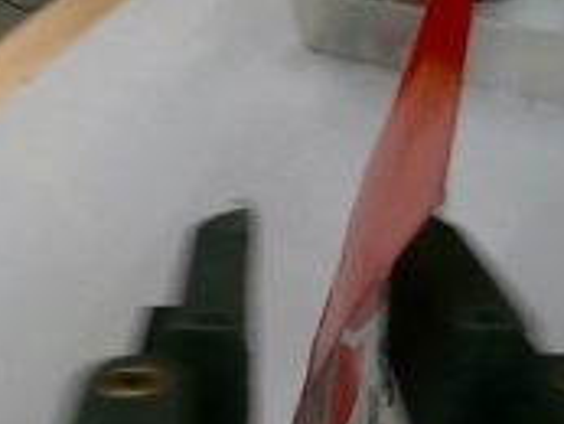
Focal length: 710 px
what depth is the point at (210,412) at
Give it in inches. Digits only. 3
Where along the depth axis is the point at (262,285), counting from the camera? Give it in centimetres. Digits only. 34
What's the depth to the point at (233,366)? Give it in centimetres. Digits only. 8
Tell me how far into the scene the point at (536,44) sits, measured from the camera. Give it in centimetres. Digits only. 40
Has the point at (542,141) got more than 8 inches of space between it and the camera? Yes
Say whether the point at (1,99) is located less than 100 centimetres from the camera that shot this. Yes
